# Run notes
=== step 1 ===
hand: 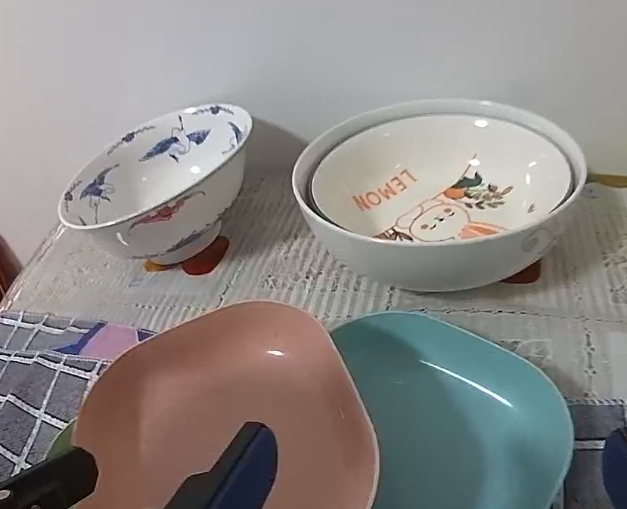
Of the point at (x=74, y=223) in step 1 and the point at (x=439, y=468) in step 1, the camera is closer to the point at (x=439, y=468) in step 1.
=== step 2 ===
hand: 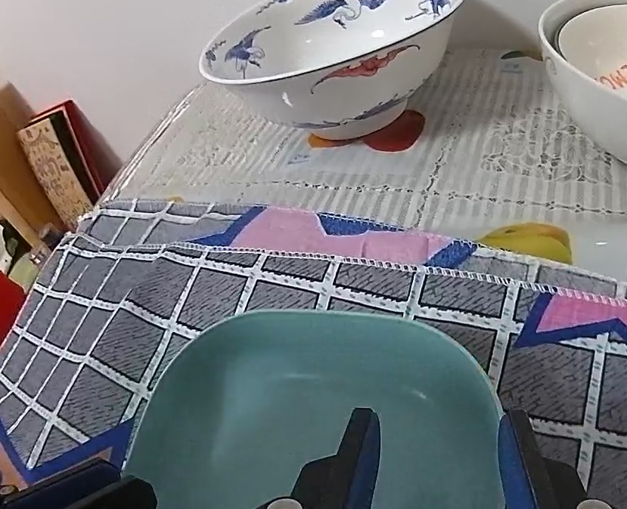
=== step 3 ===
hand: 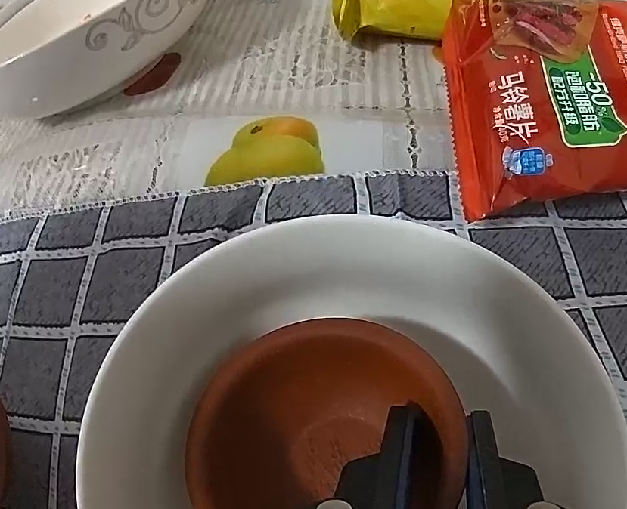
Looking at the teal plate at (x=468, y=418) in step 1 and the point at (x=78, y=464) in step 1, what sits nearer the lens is the point at (x=78, y=464) in step 1.
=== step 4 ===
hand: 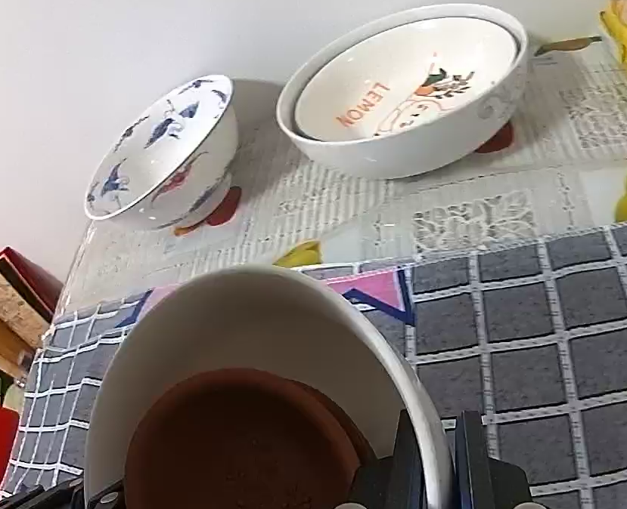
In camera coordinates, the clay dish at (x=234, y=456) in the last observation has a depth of 5.0 inches.
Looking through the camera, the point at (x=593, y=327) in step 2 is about 6.6 inches away.
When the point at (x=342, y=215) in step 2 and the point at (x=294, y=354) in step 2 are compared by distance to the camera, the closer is the point at (x=294, y=354) in step 2.
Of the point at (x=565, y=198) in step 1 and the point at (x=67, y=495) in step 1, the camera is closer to the point at (x=67, y=495) in step 1.
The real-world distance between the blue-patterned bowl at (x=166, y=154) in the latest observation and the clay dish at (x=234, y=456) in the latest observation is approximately 16.9 inches.
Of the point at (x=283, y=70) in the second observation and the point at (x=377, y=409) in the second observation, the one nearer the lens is the point at (x=377, y=409) in the second observation.
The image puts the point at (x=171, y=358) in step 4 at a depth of 5.9 inches.
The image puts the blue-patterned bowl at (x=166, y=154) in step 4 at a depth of 19.5 inches.
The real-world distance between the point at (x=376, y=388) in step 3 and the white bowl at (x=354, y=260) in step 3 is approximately 1.3 inches.
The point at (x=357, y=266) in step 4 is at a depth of 12.0 inches.
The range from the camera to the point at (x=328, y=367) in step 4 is 5.3 inches.
